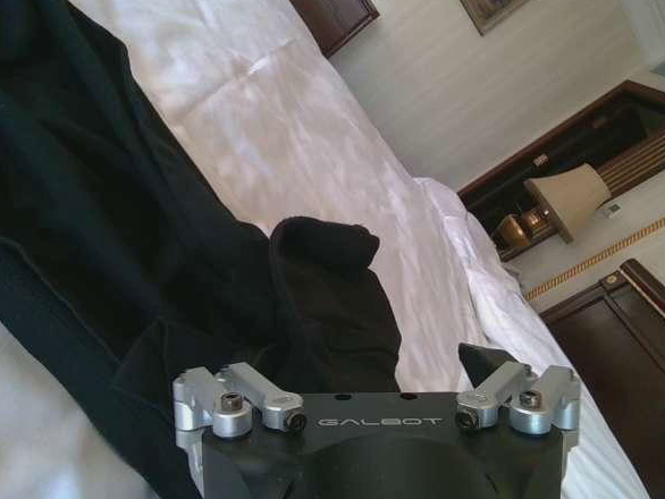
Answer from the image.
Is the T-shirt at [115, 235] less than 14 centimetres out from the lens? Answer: No.
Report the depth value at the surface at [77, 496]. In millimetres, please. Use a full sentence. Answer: The distance from the camera to the surface at [77, 496] is 163 millimetres.
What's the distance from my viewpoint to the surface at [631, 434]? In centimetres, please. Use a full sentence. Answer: The distance from the camera to the surface at [631, 434] is 160.5 centimetres.
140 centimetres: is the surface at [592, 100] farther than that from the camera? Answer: Yes.
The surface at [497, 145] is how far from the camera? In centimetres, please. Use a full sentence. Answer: Along the camera's viewing axis, the surface at [497, 145] is 358.7 centimetres out.
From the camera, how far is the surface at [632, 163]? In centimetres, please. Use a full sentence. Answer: The depth of the surface at [632, 163] is 261.2 centimetres.
